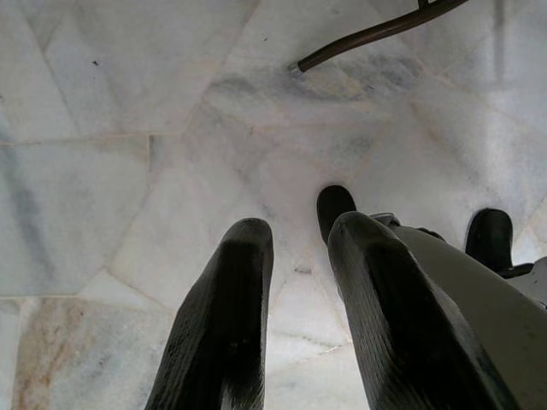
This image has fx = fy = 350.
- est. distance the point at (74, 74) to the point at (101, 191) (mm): 247
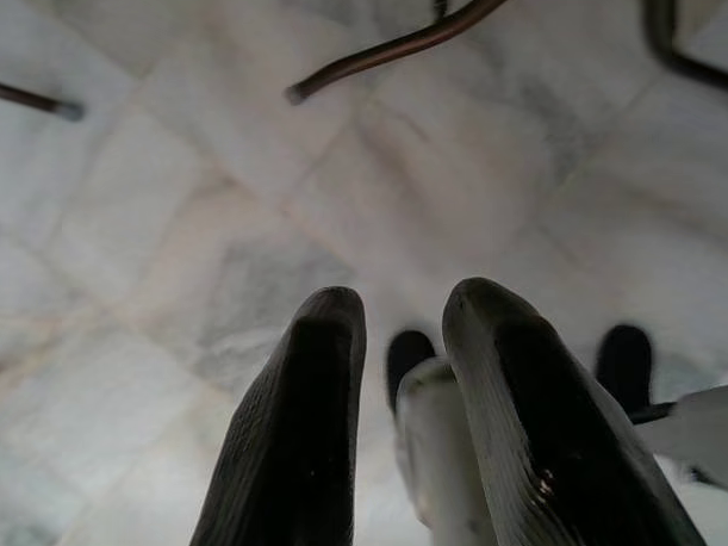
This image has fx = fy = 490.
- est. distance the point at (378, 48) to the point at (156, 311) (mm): 466
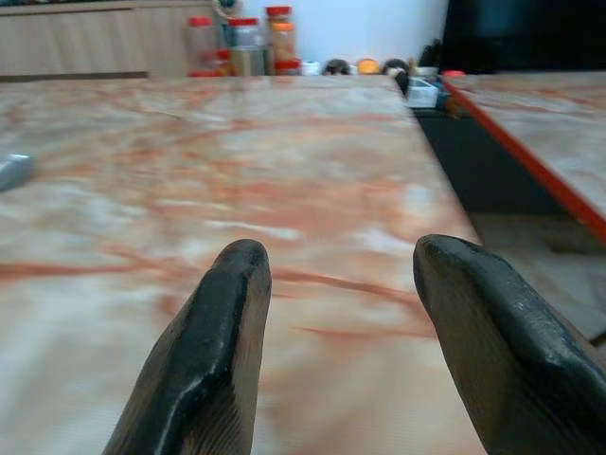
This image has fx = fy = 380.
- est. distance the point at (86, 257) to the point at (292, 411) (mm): 187
